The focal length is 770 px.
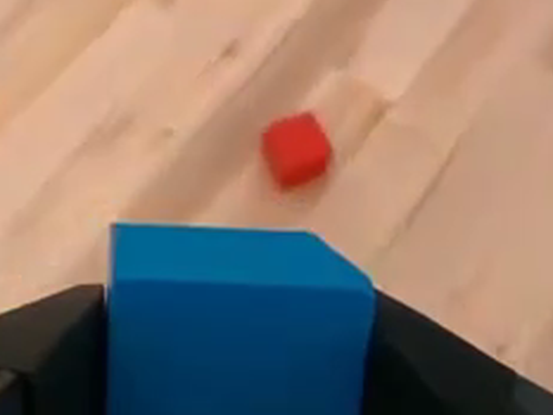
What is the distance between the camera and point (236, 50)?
0.489 metres

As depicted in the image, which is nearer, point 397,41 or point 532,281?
point 532,281

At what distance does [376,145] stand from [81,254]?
0.185m

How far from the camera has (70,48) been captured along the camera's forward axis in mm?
476

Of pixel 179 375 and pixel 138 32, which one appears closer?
pixel 179 375

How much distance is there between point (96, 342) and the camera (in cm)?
9.2

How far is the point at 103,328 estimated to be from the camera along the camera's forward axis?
0.093 meters

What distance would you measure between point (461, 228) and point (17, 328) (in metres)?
0.397

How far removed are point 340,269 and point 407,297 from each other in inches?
13.61

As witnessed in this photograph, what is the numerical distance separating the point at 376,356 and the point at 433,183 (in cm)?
38.6

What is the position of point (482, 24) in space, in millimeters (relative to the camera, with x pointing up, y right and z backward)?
(118, 129, -520)

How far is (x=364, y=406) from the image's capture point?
0.093m

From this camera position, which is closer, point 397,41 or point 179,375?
point 179,375

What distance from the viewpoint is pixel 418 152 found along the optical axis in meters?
0.475

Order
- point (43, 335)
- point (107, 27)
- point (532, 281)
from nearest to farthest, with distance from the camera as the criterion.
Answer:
point (43, 335) < point (532, 281) < point (107, 27)

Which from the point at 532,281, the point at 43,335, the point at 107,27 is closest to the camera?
the point at 43,335

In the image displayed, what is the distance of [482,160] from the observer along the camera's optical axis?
478 mm

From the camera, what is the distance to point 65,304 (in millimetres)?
95

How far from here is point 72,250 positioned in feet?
1.380

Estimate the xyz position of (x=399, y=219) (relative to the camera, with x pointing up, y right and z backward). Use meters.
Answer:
(-0.007, 0.067, -0.455)

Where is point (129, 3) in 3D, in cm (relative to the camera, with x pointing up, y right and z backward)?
(13.5, -9.7, -49.6)

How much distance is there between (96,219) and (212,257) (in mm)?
345

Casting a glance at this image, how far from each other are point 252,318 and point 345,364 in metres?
0.012
